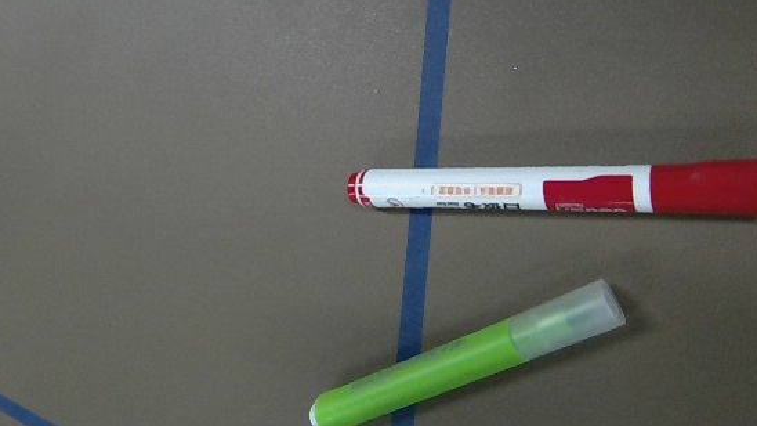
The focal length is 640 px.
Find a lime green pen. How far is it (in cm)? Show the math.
Position in the image: (586, 311)
Edges: (455, 340), (472, 381)
Size in pixels = √((472 - 455)² + (381 - 340)²) = 44 px
True size ≈ 1.5 cm
Distance from the camera = focal length · true size / size in pixels = 640 · 1.5 / 44 = 21.8 cm
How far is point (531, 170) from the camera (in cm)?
22.0
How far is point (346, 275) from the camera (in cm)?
27.4
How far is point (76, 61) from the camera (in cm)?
39.4
